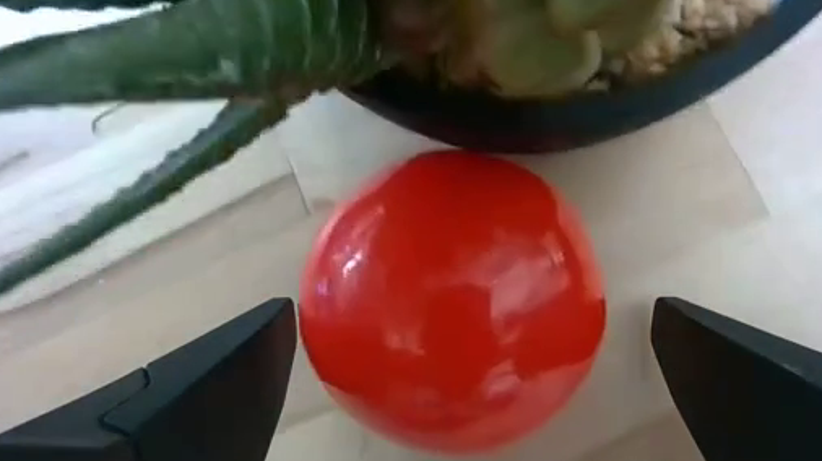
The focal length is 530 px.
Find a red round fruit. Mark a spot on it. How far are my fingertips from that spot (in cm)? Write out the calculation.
Where the fingertips would meet: pixel (491, 321), depth: about 10.9 cm
Red round fruit: pixel (454, 301), depth: about 7.9 cm
Ahead = object depth - fingertip depth = 7.9 - 10.9 = -3.0 cm
Right of the fingertips: about -0.8 cm
Down from the fingertips: about -0.8 cm
Distance = sqrt(ahead^2 + right^2 + down^2) = sqrt((-3.0)^2 + (-0.8)^2 + (-0.8)^2) = 3.2 cm
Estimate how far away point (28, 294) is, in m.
0.137
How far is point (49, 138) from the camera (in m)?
0.143
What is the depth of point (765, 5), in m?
0.068
